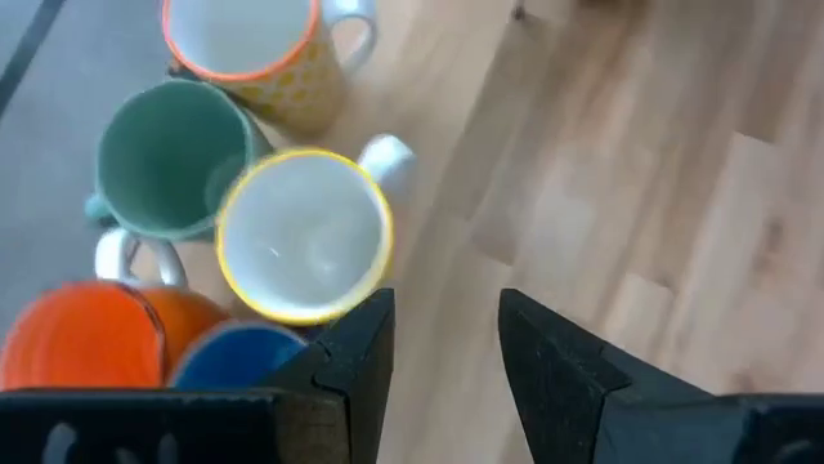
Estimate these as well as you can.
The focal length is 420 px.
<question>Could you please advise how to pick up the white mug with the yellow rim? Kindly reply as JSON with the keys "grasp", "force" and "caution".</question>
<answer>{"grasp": "by the handle or by pinching the rim", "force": "gentle but firm", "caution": "lift it straight up to avoid knocking the neighbouring mugs"}</answer>
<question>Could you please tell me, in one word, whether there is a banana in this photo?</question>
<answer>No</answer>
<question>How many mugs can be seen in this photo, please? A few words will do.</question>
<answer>Five mugs</answer>
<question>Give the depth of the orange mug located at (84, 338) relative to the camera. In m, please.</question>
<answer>0.213</answer>
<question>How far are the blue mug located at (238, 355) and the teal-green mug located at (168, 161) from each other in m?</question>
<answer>0.135</answer>
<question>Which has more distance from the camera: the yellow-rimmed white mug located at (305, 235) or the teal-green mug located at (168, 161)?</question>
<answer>teal-green mug</answer>
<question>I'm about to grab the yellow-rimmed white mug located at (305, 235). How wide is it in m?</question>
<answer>0.085</answer>
